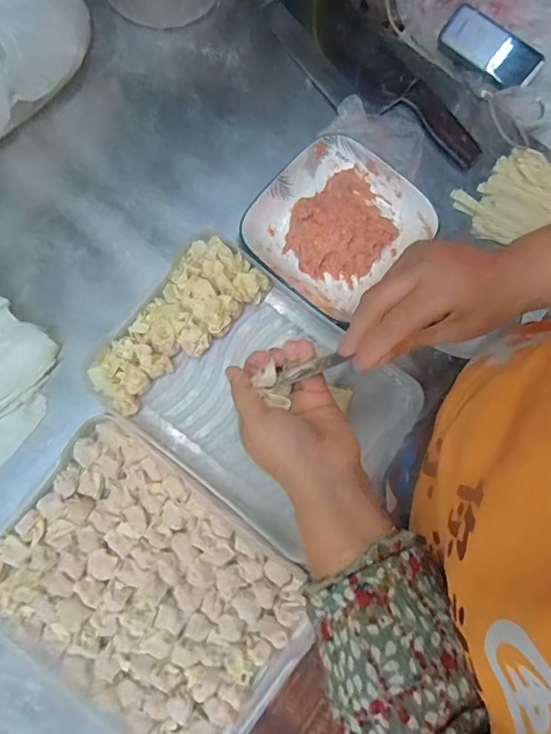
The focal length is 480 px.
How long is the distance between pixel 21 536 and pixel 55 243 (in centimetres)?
30.5

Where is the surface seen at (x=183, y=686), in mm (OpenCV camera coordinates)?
(-86, 297, 496)

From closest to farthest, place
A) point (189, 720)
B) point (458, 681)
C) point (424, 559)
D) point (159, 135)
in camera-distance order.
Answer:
point (458, 681) → point (424, 559) → point (189, 720) → point (159, 135)

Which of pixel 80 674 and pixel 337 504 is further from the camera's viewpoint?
pixel 80 674

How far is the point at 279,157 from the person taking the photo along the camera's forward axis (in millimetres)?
543

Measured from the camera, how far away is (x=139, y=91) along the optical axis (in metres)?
0.556

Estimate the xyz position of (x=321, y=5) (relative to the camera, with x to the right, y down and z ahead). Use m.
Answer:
(0.057, -0.448, 0.550)

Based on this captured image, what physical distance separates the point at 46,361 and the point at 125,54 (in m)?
0.384

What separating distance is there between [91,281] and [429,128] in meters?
0.433

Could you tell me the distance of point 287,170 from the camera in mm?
522

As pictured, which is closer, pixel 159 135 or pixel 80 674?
pixel 80 674

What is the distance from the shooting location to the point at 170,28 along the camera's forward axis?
0.548 m

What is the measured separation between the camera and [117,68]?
55.9 centimetres

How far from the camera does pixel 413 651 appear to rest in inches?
11.57

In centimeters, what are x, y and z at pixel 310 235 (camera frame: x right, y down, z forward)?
(3.8, -14.5, 51.2)

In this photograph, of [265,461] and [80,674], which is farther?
[80,674]

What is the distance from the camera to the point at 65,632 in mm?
495

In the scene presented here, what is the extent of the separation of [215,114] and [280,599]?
1.780 ft

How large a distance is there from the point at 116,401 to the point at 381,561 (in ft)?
1.018

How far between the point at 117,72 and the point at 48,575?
0.564 metres

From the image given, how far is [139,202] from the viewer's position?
1.775ft

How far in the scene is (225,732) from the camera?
0.499 meters

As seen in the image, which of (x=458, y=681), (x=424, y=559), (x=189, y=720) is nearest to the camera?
(x=458, y=681)
